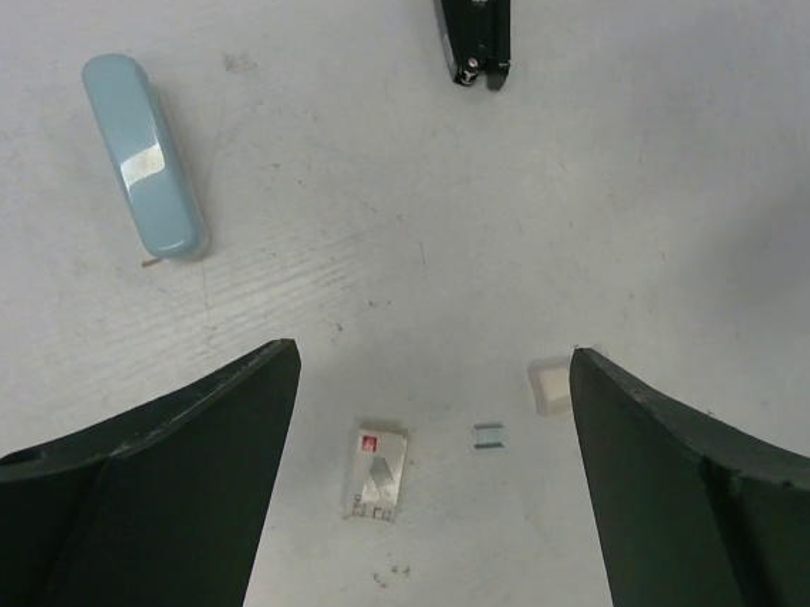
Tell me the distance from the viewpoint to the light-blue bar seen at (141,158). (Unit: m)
It's 0.280m away.
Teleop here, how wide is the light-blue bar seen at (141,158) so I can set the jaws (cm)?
Maybe 3.0cm.
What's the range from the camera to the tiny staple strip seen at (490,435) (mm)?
About 355mm.
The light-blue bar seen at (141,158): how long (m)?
Best guess, 0.105m.
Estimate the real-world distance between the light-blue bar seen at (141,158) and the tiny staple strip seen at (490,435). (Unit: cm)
Best guess: 25.3cm.
